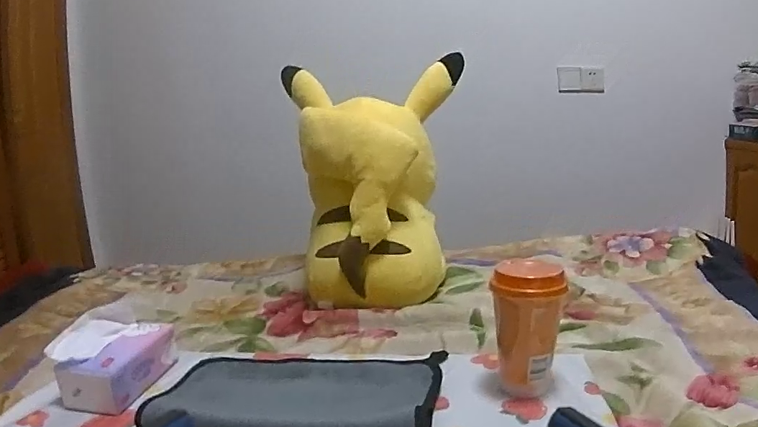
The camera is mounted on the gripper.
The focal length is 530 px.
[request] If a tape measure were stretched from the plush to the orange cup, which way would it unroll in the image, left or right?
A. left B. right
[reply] B
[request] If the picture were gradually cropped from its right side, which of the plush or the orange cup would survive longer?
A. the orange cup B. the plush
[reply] B
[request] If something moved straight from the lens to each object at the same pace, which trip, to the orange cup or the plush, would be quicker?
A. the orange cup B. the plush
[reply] A
